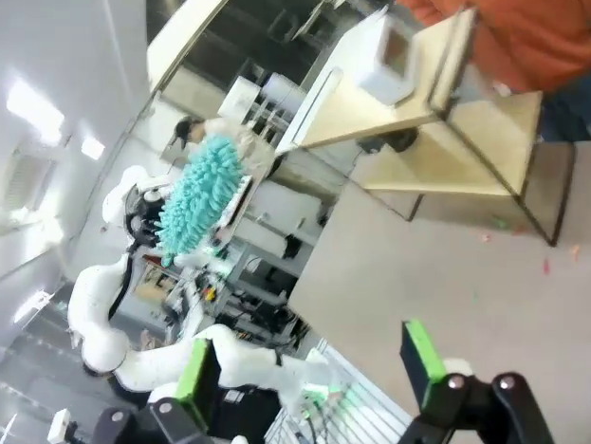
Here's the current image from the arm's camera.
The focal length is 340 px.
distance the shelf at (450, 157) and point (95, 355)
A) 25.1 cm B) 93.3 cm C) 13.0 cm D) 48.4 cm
B
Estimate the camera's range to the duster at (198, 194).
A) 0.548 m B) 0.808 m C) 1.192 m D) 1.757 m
A
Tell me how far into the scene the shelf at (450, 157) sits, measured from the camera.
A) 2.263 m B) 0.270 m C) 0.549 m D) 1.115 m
C
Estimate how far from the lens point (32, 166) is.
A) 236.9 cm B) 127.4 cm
A
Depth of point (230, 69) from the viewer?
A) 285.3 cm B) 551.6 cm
B
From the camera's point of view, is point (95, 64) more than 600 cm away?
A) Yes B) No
B
